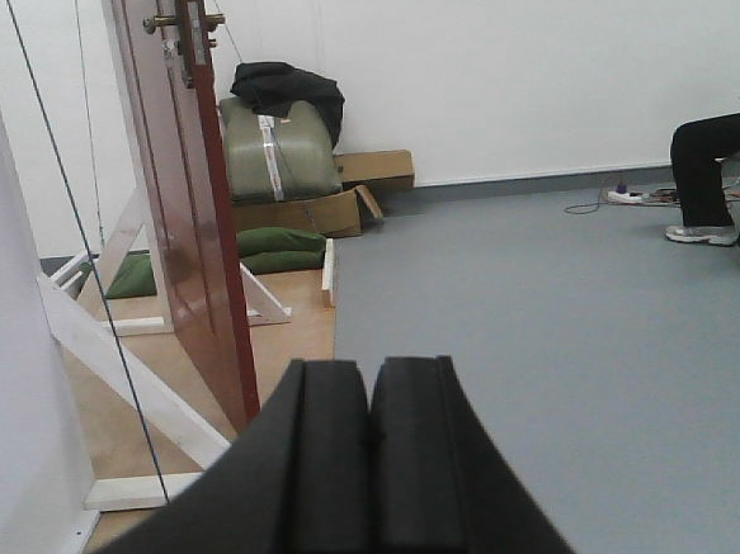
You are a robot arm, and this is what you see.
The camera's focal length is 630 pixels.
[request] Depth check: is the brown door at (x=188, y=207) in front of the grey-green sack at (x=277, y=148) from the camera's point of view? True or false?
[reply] true
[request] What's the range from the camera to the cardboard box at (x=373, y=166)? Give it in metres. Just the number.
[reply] 3.5
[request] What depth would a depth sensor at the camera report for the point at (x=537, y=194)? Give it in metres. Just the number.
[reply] 3.9
